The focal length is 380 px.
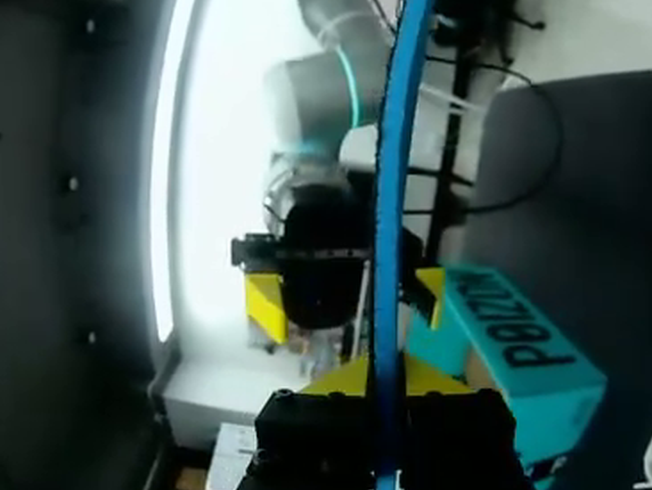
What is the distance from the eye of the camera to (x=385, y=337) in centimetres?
10.1

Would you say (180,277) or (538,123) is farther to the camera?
(180,277)

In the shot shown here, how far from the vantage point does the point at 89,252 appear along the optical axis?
10.024 ft

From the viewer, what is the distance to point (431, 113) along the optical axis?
9.712 feet

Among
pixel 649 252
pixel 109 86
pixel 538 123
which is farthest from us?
pixel 109 86

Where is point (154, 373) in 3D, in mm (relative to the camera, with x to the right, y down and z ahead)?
(-1849, 1355, 3526)

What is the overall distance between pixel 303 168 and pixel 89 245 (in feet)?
11.384

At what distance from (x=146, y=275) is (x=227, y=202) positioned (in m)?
0.987

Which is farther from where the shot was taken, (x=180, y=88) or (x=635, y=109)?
(x=180, y=88)

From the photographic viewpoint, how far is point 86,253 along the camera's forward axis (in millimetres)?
3035

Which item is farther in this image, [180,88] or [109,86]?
[180,88]

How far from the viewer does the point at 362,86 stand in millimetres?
378

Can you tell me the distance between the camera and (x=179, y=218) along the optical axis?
331.9cm

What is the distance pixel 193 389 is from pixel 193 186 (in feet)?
6.556

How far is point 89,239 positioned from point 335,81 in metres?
3.475

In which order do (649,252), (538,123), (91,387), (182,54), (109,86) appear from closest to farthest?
(649,252) → (538,123) → (109,86) → (182,54) → (91,387)

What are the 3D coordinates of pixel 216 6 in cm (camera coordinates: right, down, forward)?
(-104.1, -200.7, 268.9)

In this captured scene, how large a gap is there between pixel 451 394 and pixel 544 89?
0.664 meters

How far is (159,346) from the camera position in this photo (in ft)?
11.380

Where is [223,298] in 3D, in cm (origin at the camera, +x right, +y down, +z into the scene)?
(-101.0, 52.6, 357.3)

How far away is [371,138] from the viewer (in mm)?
2982

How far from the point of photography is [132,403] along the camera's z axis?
330.1 cm

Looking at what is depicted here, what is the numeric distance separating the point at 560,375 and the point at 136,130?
322.0 centimetres
